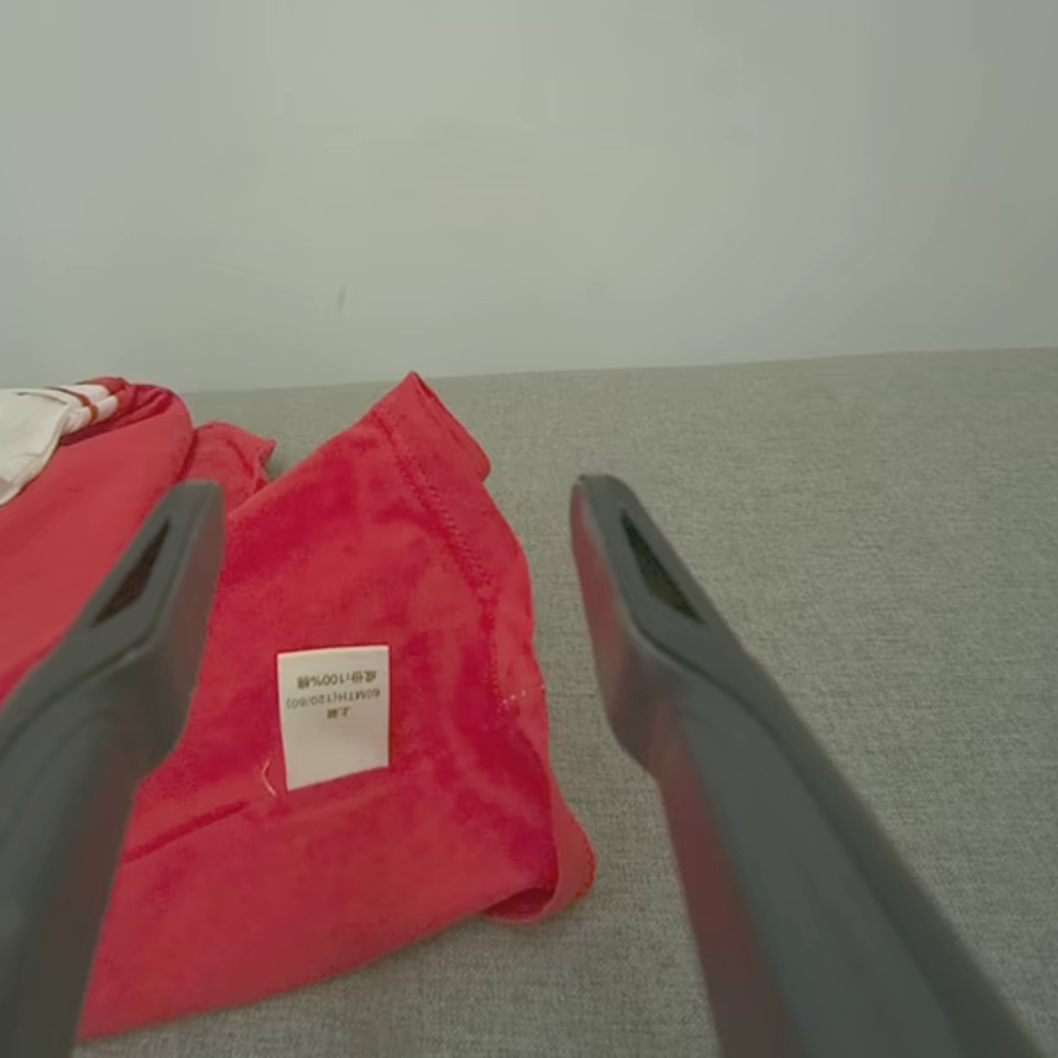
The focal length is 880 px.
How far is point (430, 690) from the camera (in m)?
0.225
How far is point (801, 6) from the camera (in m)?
0.513
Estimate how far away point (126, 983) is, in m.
0.193
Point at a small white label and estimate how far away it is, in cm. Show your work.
Position in the image: (326, 679)
Endpoints: (282, 720), (389, 713)
Apparent size = √((389 − 282)² + (720 − 713)²) = 107 px
True size ≈ 2.6 cm
Distance = focal length × true size / apparent size = 880 × 2.6 / 107 = 21.4 cm
